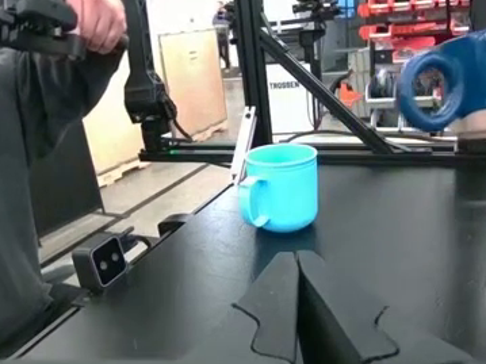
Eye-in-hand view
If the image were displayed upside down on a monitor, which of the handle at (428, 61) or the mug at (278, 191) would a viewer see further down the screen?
the handle
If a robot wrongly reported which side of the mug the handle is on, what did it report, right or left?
left
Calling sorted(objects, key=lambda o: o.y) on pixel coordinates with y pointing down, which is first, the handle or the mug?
the handle
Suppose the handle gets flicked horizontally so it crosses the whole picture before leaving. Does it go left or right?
left
